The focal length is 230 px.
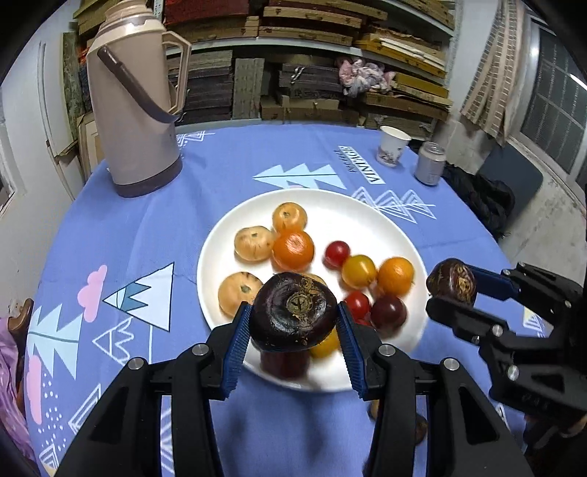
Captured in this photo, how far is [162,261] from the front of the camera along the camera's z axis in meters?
0.255

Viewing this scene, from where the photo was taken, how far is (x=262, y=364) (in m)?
0.154

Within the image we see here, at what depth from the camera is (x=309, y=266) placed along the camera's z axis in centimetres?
26.5

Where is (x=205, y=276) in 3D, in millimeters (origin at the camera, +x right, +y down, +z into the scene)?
(-89, 26, 212)

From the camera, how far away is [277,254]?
0.234 meters

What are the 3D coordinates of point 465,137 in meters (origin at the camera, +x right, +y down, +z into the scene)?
(1.232, -0.814, 1.126)

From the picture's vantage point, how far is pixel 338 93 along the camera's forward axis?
1118 millimetres

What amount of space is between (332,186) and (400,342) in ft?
0.939

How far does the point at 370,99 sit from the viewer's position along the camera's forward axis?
1.055m

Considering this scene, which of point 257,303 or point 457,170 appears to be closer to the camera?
point 257,303

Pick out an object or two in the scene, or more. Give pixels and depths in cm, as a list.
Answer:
- dark purple round fruit (294, 311): 10.9 cm
- white round plate (367, 213): 30.3 cm

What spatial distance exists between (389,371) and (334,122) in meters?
1.460

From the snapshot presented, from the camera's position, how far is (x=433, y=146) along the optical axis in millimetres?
397

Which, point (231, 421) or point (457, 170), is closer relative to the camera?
point (231, 421)

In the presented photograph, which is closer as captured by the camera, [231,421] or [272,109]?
[231,421]

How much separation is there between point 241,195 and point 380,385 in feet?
1.115

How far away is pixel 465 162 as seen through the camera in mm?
1207
